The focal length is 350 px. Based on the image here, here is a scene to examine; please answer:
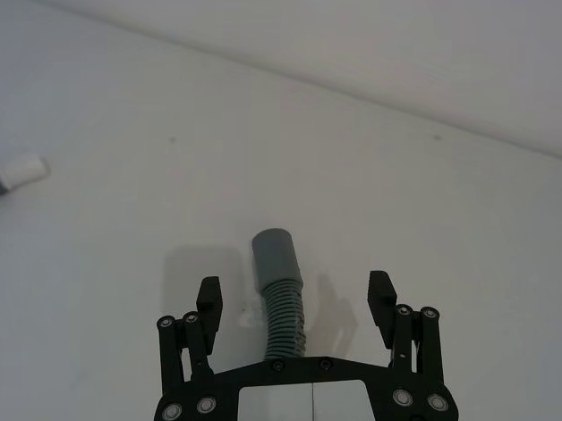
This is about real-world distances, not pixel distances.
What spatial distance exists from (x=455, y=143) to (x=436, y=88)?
0.093 m

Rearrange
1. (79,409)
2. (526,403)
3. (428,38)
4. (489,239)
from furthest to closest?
(428,38) > (489,239) > (526,403) > (79,409)

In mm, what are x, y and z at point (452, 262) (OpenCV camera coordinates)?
(138, 42, 281)

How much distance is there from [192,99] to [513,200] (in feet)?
1.064

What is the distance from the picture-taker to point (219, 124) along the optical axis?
332 millimetres

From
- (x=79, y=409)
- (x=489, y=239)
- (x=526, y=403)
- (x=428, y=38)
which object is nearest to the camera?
(x=79, y=409)

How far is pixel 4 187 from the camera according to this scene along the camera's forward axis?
250 mm

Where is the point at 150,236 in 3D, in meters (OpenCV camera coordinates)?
(-0.095, 0.019, 0.256)

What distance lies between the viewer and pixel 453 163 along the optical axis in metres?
0.348

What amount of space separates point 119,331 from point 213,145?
170mm

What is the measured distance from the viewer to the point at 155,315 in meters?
0.225

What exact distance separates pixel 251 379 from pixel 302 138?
26.1 centimetres

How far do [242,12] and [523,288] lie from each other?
409mm

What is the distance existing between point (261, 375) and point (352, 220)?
195 millimetres

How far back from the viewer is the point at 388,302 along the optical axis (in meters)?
0.154

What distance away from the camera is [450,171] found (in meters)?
0.340

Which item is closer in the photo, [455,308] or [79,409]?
[79,409]

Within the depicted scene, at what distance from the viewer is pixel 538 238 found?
30.9 cm

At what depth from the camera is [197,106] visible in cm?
34.2

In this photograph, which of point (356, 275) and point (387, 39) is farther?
point (387, 39)

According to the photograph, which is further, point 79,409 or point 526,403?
point 526,403

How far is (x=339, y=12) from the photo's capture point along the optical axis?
1.276ft

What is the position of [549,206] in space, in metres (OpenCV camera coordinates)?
(0.258, -0.004, 0.335)
